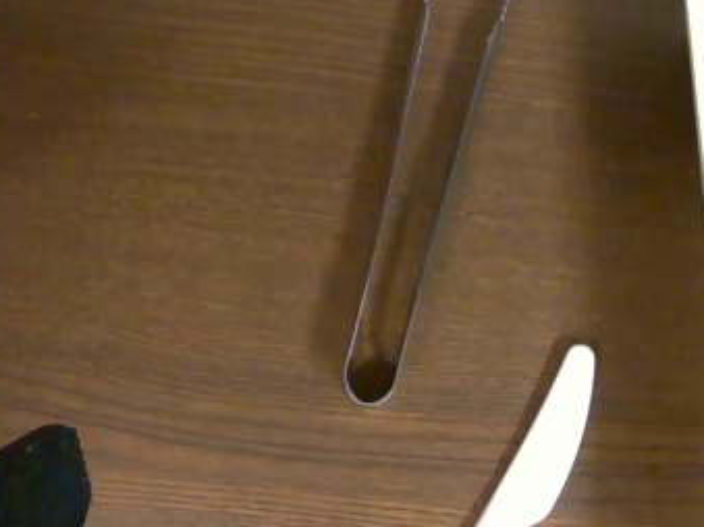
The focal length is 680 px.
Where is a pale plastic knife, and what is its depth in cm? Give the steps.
Location: (520, 507)
Endpoints: (509, 468), (558, 495)
Span in pixels = √((558 - 509)² + (495 - 468)²) = 56 px
Physical span ≈ 2.3 cm
Distance = focal length · physical span / span in pixels = 680 · 2.3 / 56 = 27.9 cm
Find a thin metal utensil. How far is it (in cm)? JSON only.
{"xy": [376, 384], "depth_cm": 28.4}
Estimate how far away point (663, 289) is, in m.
0.299
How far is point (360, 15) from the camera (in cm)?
32.9
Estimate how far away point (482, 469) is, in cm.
27.7
